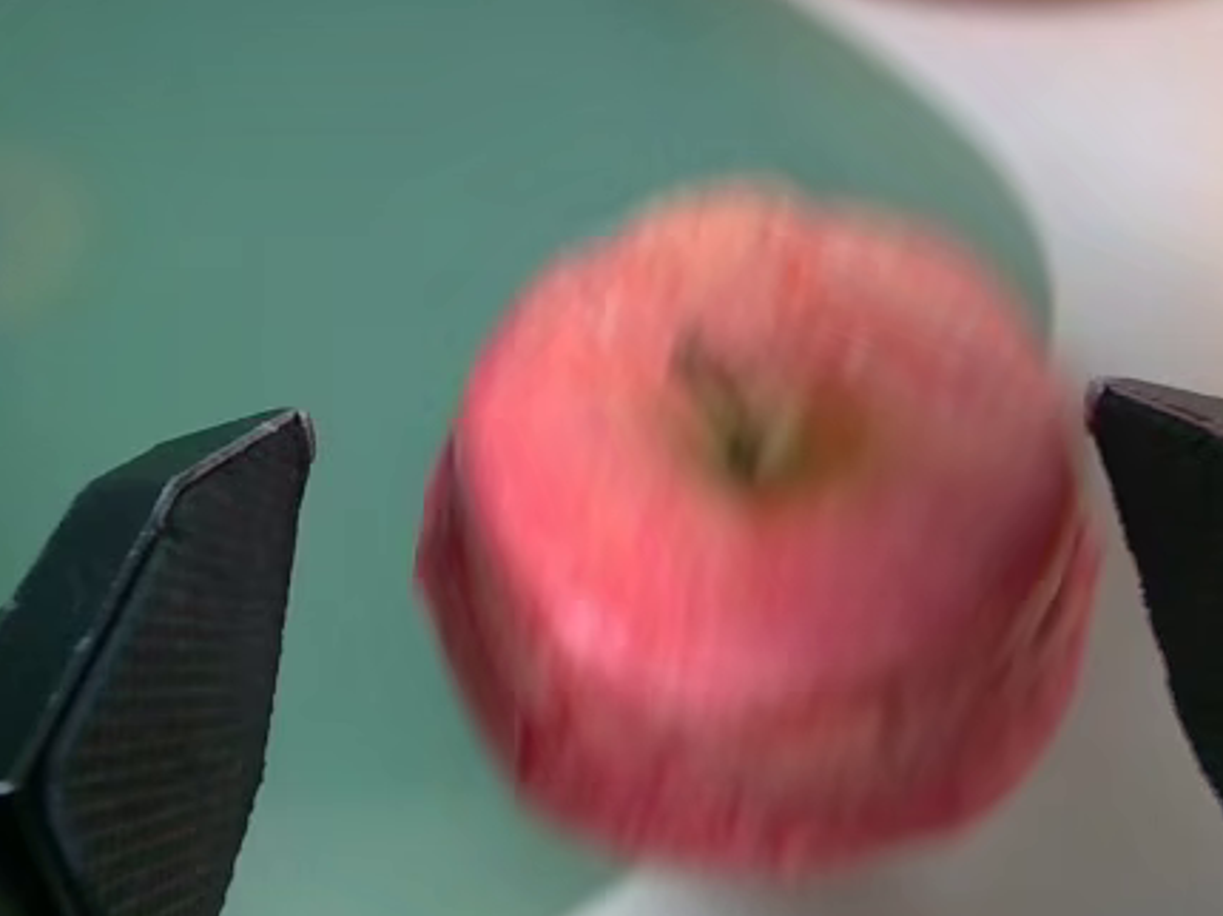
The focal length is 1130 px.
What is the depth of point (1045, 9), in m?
0.23
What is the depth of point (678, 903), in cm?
14.1
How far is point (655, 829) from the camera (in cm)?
10.5
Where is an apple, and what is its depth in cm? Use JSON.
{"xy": [755, 556], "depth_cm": 10.0}
